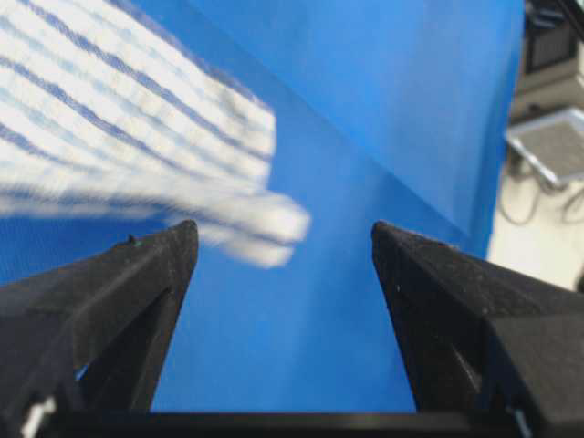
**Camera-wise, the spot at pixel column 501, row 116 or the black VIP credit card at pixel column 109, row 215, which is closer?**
This photo doesn't show any black VIP credit card.

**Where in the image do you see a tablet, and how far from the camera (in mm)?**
I can't tell, because I don't see any tablet.

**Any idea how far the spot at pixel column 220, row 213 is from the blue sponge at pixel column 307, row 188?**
This image doesn't seem to have a blue sponge in it.

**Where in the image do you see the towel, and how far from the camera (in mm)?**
column 138, row 119, 242 mm

